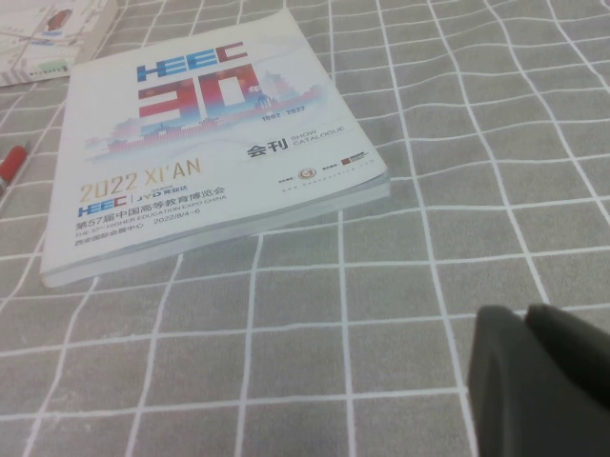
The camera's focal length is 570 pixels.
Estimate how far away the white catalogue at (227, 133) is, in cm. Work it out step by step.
Real size ≈ 20.1 cm
Edges: (54, 181), (344, 101)
Size in the image = √((344 − 54)² + (181 − 101)²) = 301 px
Depth = focal length × real size ÷ size in the image = 570 × 20.1 ÷ 301 = 38.1 cm
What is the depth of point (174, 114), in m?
0.414
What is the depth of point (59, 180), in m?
0.382
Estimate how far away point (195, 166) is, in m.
0.365
